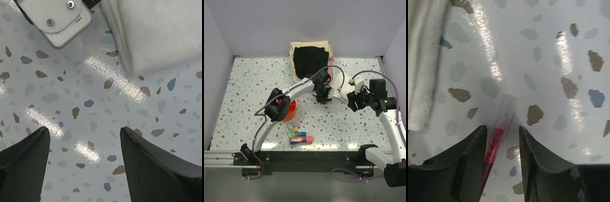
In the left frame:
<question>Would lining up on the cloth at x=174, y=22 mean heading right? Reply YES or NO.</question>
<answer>YES.</answer>
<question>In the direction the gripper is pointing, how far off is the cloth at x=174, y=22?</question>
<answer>Around 19.0 centimetres.</answer>
